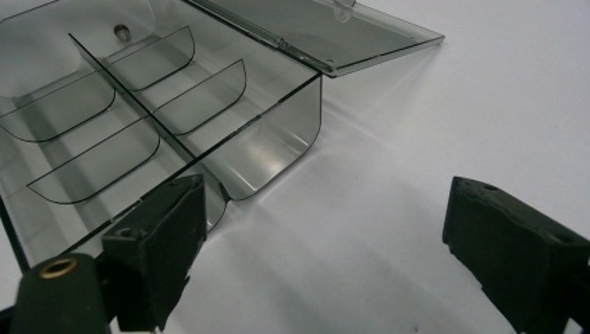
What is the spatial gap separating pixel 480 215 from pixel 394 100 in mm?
115

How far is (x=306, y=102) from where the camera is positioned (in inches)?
5.23

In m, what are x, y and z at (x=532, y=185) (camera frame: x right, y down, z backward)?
(0.111, 0.009, -0.140)

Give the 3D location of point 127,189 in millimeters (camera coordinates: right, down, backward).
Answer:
(-85, 12, -153)

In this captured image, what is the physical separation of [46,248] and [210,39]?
0.139m

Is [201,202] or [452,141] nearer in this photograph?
[201,202]

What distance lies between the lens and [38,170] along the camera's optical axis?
0.168 m

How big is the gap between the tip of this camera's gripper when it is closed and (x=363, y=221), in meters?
0.038

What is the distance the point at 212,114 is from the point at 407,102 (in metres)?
0.116

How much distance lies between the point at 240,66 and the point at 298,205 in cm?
9.0

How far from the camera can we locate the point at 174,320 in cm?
11.8

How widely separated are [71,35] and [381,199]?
0.220 m

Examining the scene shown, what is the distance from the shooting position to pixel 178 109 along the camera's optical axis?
18.6 centimetres

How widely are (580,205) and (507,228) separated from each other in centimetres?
10.0

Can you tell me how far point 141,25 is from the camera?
23.3 centimetres

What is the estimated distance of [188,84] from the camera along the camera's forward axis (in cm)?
20.1

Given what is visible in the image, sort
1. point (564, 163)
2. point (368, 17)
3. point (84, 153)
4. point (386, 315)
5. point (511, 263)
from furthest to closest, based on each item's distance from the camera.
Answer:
point (368, 17) → point (84, 153) → point (564, 163) → point (386, 315) → point (511, 263)

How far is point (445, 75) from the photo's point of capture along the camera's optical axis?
18.9 cm

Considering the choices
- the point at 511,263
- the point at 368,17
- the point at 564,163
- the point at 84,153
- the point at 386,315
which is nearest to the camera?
the point at 511,263

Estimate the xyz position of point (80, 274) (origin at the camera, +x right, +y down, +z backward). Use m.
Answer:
(-0.039, 0.020, -0.054)

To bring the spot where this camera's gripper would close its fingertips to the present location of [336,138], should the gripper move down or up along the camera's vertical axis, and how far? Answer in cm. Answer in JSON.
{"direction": "up", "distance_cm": 2.2}

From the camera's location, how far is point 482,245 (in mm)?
77

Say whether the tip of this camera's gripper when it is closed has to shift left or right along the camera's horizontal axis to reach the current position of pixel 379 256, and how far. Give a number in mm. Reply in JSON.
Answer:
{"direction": "right", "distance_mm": 27}

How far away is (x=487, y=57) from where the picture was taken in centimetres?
19.6

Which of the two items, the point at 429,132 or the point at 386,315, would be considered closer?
the point at 386,315

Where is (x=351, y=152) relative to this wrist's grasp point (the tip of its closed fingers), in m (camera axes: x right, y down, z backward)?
(0.021, -0.014, -0.047)

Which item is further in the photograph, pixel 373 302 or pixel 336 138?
pixel 336 138
